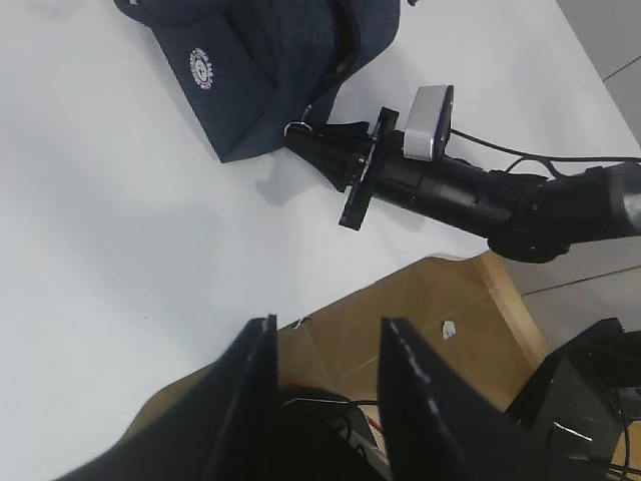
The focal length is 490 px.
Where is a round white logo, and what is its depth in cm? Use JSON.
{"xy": [198, 60], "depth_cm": 41.8}
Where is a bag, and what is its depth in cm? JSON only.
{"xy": [258, 65], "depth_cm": 37.1}
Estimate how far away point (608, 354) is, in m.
0.583
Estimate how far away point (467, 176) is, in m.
0.379
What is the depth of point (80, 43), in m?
0.462
